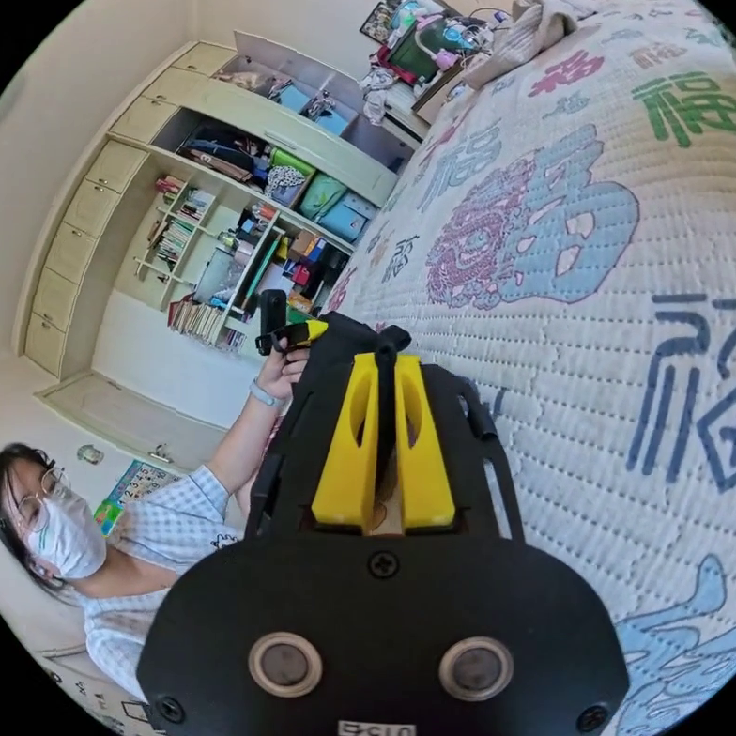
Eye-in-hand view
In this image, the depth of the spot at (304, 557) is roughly 4.7 centimetres.
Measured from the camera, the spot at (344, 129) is 184.0 centimetres away.
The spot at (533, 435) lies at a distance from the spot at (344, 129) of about 285.2 centimetres.
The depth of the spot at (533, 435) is 10.3 centimetres.
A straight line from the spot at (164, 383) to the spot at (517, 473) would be 299.6 centimetres long.
